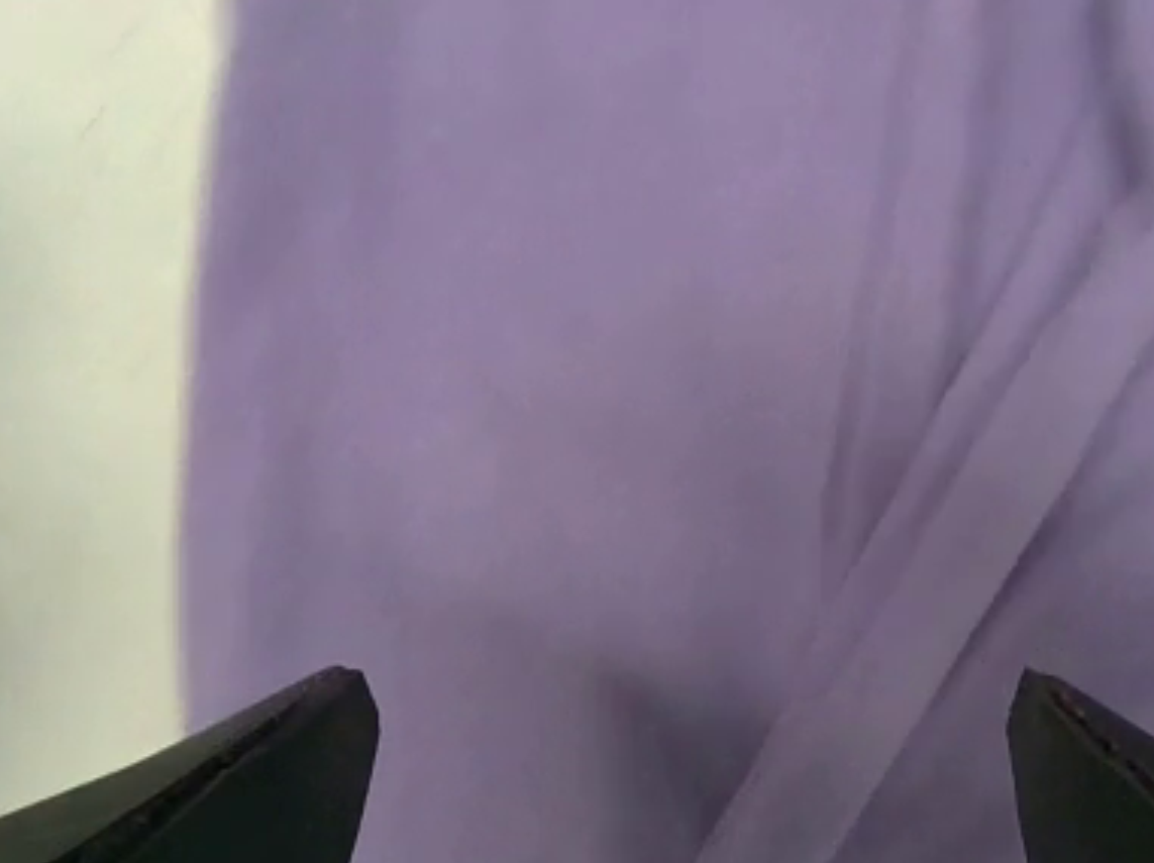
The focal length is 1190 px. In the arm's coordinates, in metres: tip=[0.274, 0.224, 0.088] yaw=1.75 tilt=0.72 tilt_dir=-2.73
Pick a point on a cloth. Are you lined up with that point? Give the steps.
Cloth: pixel (810, 280)
Where the gripper would land if it went straight down: (786, 587)
Gap right in the image: about 0.004 m
Gap up in the image: about 0.055 m
Image right, in the arm's axes = (cos(yaw), sin(yaw)) = (cos(1.75), sin(1.75)) = (-0.178, 0.984)
Image up, in the arm's axes = (-sin(yaw), cos(yaw)) = (-0.984, -0.178)
Move = gap right * image right + gap up * image up = 0.004 * (-0.178, 0.984) + 0.055 * (-0.984, -0.178) = (-0.055, -0.006) m
Target = tip + move = (0.274, 0.224) + (-0.055, -0.006) = (0.219, 0.218) m
Distance to move = sqrt((-0.055)^2 + (-0.006)^2) = 0.055 m
Lined up (within 0.02 m)? 0.055 >= 0.02, so no
